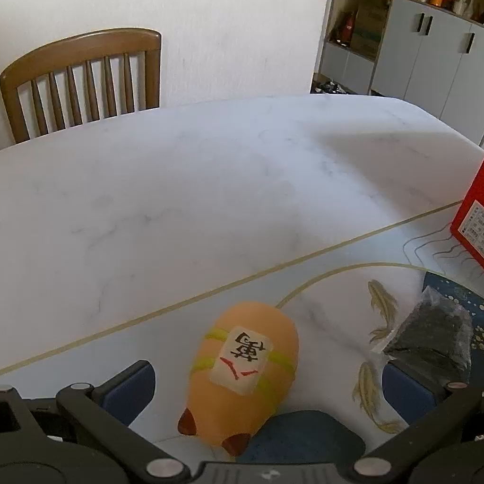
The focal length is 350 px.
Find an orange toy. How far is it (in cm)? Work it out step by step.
Location: (245, 361)
Edge pixels: (196, 356), (285, 396)
Apparent size = sqrt((285 - 196)^2 + (396 - 356)^2) = 98 px
True size: about 4.5 cm
Depth = focal length * true size / apparent size = 350 * 4.5 / 98 = 16.1 cm
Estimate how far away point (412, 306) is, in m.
0.24
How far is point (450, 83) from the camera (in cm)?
174.4
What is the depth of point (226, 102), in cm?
43.0
